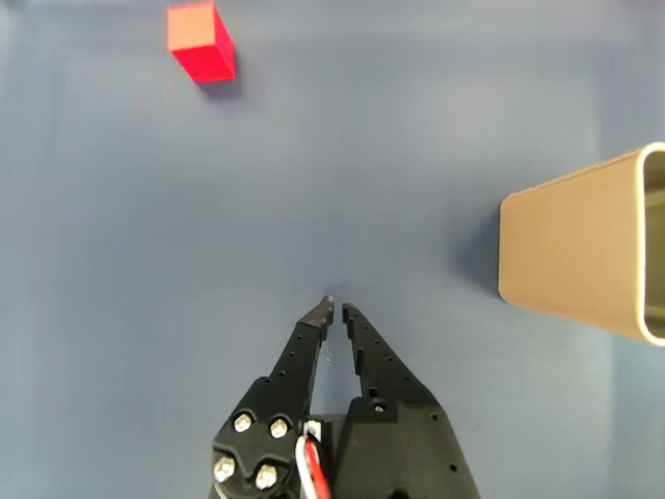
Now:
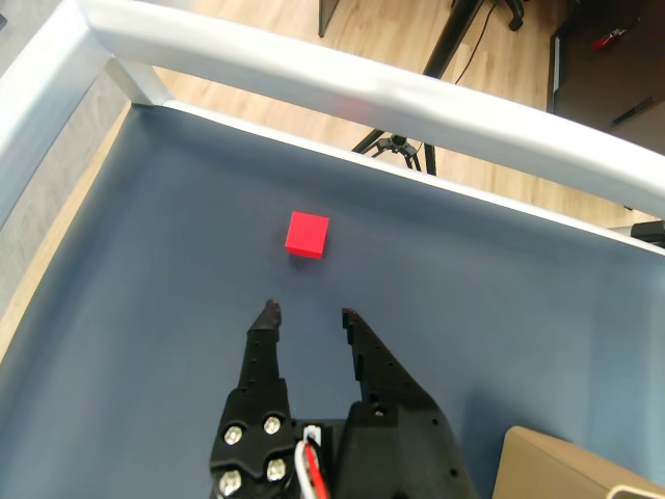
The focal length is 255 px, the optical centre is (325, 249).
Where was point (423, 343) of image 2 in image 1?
[379, 151]
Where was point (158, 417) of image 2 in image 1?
[103, 319]
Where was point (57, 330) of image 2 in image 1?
out of view
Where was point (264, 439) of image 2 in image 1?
on the gripper
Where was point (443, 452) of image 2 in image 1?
on the gripper
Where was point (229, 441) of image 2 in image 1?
on the gripper
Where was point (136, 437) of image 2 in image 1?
[85, 346]
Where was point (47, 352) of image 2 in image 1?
out of view
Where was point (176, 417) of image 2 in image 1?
[122, 313]
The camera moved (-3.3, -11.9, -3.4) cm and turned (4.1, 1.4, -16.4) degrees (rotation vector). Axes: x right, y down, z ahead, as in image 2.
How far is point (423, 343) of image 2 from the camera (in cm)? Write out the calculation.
Match in image 1: (379, 151)
Lens distortion: small
Corrected for the turn = (379, 151) rotated by (-4.1, -1.4, 16.4) degrees = (394, 189)
Shift in y = 189 - 343 = -154 px
Pixels from centre = 189 - 249 = -60 px
Depth = (focal length * move down - pixels from centre * move ahead) / shift = (255 * (-11.9) - (-60) * (-3.4)) / (-154) = (-3034.5 - 204) / (-154) = -3238.5 / (-154) = 21.0 cm
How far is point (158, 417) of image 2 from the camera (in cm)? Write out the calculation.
Match in image 1: (103, 319)
Lens distortion: small
Corrected for the turn = (103, 319) rotated by (-4.1, -1.4, 16.4) degrees = (75, 271)
Shift in y = 271 - 417 = -146 px
Pixels from centre = 271 - 249 = 22 px
Depth = (focal length * move down - pixels from centre * move ahead) / shift = (255 * (-11.9) - 22 * (-3.4)) / (-146) = (-3034.5 - (-74.8)) / (-146) = -2959.7 / (-146) = 20.3 cm
